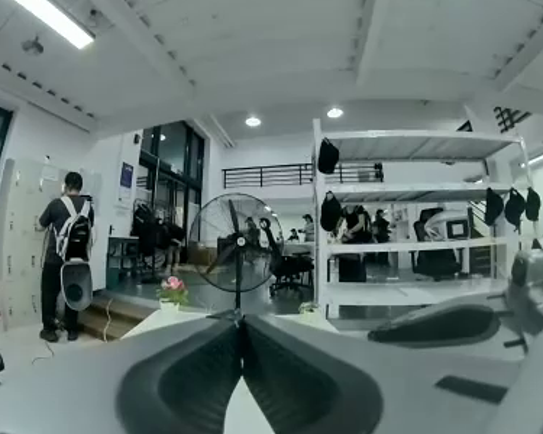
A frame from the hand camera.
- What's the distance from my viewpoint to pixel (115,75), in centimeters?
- About 185.1 cm
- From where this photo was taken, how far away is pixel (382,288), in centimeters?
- About 176.1 cm
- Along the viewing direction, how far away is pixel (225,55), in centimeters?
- About 188.4 cm
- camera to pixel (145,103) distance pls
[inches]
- About 97.4 in
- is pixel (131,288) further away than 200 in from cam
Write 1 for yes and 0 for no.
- 0
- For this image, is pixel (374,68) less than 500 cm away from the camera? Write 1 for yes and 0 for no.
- 1
